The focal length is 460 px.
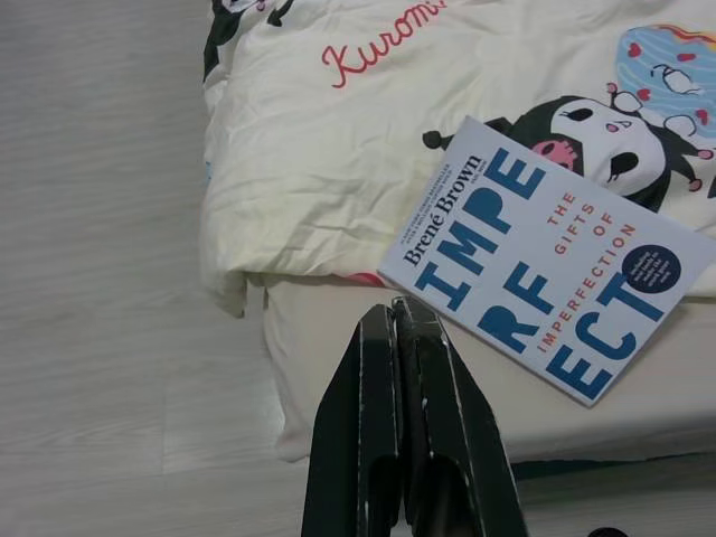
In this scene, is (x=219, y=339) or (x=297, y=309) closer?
(x=297, y=309)

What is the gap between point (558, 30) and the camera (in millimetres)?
440

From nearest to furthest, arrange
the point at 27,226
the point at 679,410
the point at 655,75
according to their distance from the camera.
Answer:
the point at 679,410 < the point at 655,75 < the point at 27,226

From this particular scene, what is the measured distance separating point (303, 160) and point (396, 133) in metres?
0.085

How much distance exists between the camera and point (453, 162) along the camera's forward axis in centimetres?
36.2

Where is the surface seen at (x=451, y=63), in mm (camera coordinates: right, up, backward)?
(79, 194, -434)

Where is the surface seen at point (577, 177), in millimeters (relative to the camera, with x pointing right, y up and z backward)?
(153, 68, -338)

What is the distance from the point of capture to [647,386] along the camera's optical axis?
1.147ft

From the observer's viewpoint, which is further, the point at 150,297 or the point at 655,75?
the point at 150,297

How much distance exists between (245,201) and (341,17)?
0.214 meters

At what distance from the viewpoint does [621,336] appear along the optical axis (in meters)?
0.333

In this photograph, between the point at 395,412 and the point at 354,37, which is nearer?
the point at 395,412

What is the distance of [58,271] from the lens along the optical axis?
0.904m

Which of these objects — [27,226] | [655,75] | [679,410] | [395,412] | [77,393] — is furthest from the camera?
[27,226]

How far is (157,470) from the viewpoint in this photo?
0.773m

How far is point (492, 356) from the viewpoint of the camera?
370 mm

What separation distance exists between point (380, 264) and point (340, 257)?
34 millimetres

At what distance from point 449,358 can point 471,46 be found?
436 mm

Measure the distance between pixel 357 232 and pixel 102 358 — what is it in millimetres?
679

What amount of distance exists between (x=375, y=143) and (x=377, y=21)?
144 millimetres

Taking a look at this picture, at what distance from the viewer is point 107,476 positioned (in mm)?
777

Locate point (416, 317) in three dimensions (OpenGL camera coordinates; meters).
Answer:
(0.009, -0.009, -0.089)

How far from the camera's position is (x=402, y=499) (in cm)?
7.5
